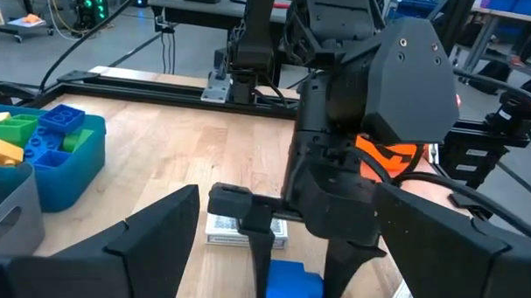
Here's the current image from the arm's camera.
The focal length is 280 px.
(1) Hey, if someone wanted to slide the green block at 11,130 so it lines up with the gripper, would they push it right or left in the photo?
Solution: Right
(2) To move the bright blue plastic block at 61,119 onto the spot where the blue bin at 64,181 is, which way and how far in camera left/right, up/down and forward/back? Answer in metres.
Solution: 0.036 meters right, 0.072 meters down, 0.048 meters back
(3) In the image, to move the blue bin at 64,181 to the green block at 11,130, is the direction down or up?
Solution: Up
